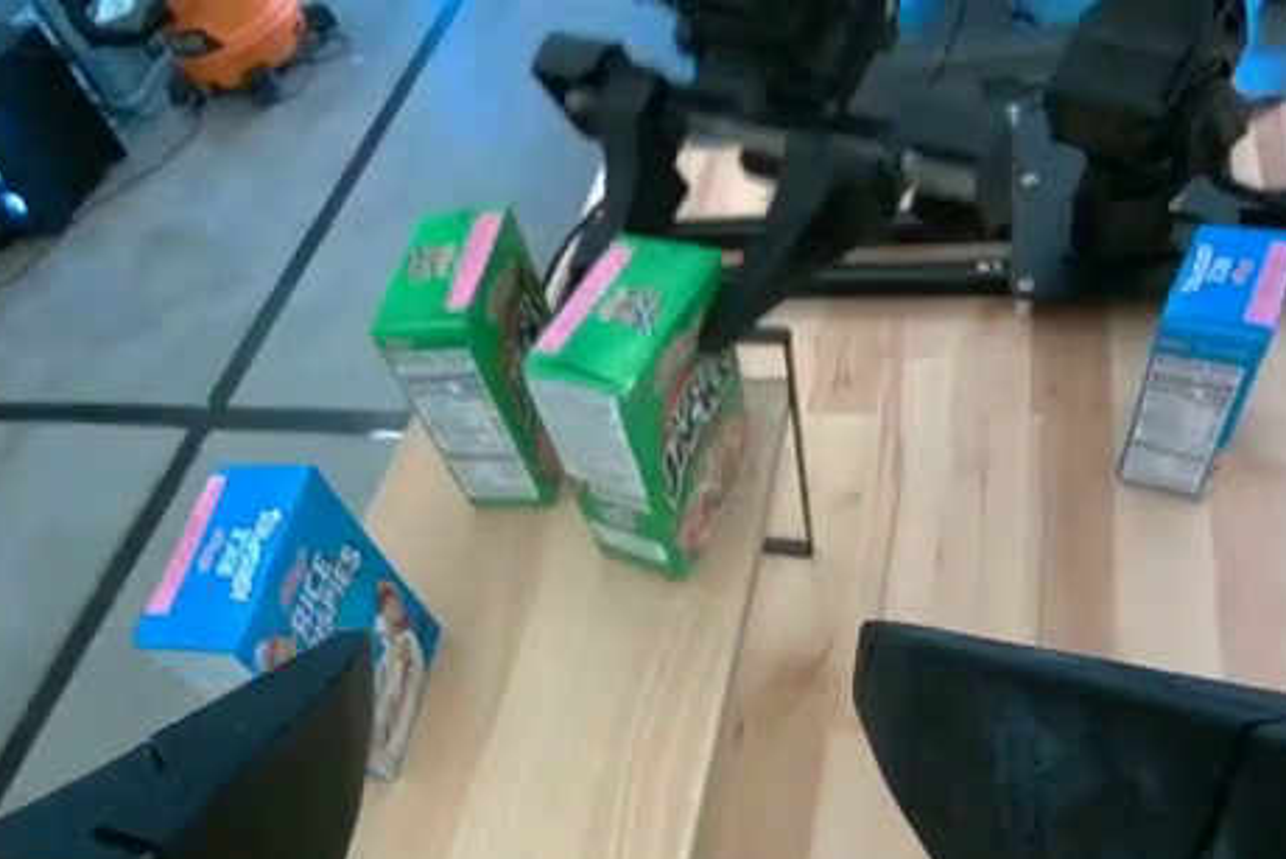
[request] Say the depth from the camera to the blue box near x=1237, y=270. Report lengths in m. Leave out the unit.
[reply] 0.42
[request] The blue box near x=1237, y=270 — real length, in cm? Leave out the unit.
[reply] 14
